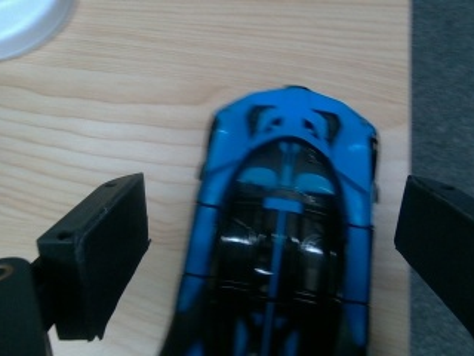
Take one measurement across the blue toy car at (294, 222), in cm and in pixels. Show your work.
True size ≈ 6.1 cm
Edges: (194, 218), (370, 226)
Apparent size = √((370 − 194)² + (226 − 218)²) = 176 px
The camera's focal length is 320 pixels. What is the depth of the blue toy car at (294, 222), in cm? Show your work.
Depth = focal length × true size ÷ apparent size = 320 × 6.1 ÷ 176 = 11.1 cm
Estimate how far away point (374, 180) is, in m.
0.114
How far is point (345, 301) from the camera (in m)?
0.103
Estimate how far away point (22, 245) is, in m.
0.143
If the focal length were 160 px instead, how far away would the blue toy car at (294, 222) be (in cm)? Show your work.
Depth = focal length × true size ÷ apparent size = 160 × 6.1 ÷ 176 = 5.5 cm
